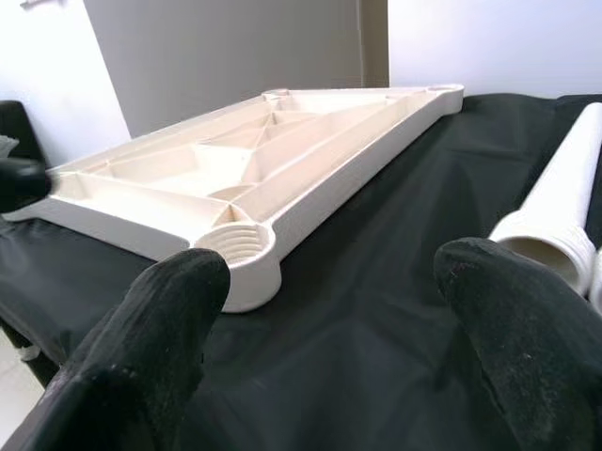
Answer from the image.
Operator: In this picture, how far from the camera is point column 65, row 236?
Robot: 33.8 cm
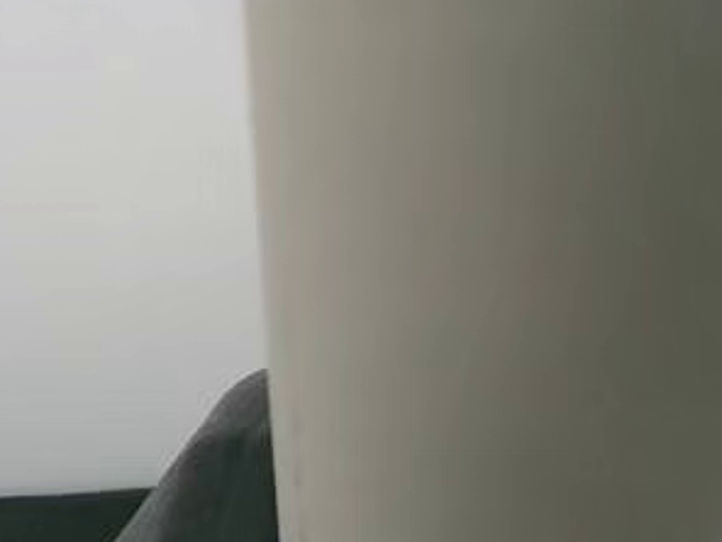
Operator: In this picture, how far from the camera is point column 164, row 501?
Robot: 6.9 cm
